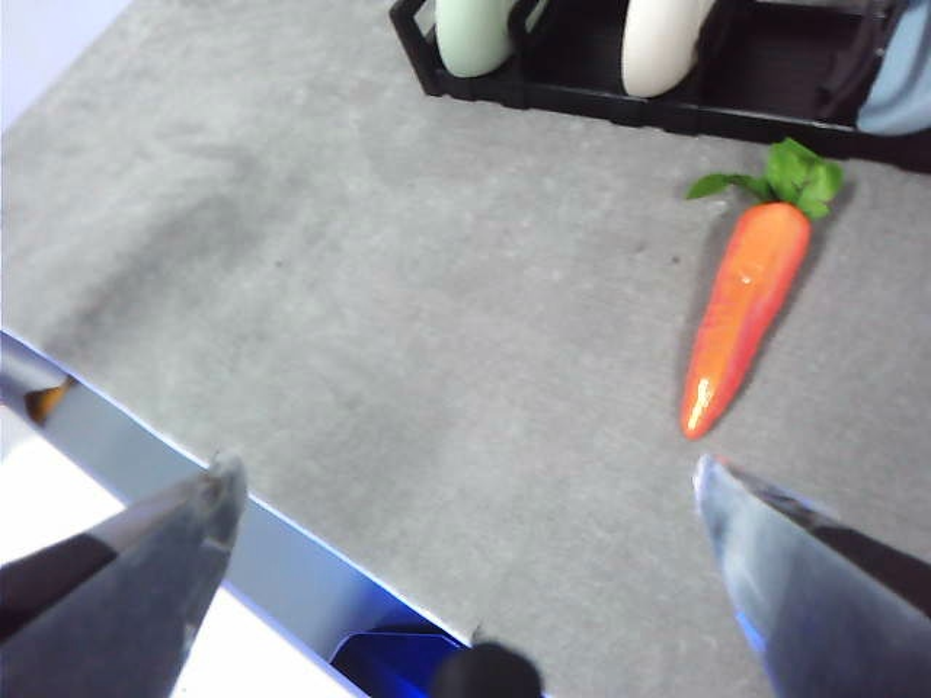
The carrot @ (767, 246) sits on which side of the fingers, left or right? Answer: Easy: right.
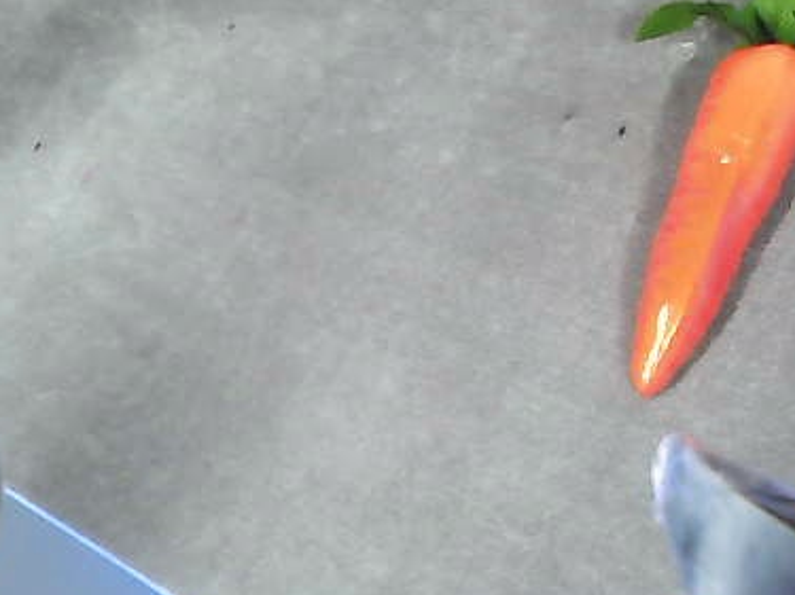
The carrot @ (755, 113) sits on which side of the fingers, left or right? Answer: Easy: right.
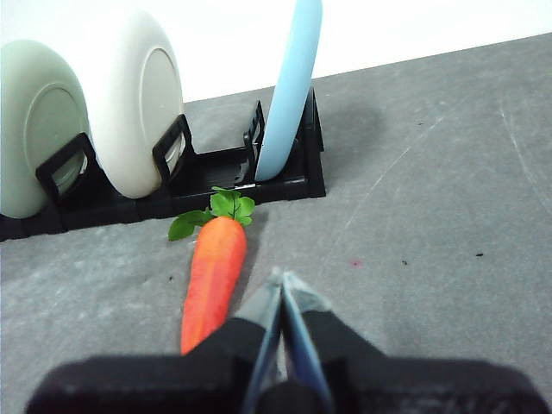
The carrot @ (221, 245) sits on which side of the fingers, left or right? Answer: Easy: left.
